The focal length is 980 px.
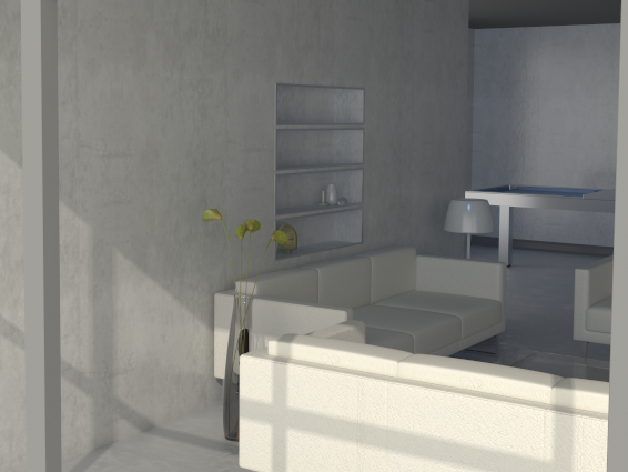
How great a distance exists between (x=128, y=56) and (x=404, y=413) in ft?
6.97

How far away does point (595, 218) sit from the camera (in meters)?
10.6

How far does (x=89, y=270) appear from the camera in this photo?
4.39 m

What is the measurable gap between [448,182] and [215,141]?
2.68 metres

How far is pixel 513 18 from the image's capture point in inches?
388

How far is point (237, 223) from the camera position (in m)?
5.23

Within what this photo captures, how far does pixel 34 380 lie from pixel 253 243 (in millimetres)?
3627

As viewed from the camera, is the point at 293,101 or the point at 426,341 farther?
the point at 293,101

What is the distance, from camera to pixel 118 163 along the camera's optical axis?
448 centimetres

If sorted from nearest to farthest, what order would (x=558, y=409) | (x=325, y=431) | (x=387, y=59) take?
(x=558, y=409) < (x=325, y=431) < (x=387, y=59)

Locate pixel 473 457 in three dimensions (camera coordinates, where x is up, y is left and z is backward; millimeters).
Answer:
(-725, -525, -3260)

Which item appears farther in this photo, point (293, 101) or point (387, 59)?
point (387, 59)

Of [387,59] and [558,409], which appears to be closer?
[558,409]

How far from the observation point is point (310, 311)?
473 cm

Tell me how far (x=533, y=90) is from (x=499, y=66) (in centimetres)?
49

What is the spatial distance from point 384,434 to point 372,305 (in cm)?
243

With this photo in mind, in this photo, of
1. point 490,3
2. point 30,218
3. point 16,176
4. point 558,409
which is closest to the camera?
point 30,218

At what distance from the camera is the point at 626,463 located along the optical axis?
115 cm

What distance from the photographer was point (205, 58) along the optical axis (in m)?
4.91

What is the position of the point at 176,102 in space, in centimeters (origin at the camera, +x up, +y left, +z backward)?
(64, 66, -476)

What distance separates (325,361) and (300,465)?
0.40 metres

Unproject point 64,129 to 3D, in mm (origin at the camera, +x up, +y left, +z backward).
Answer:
(454, 1056, -4209)

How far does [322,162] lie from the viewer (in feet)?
20.4
